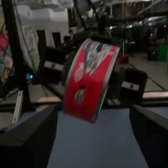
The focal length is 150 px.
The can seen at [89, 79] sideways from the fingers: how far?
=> Left 4 millimetres.
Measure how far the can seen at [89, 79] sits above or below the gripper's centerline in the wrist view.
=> Up 17 millimetres.
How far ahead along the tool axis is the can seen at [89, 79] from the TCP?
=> 18 millimetres.
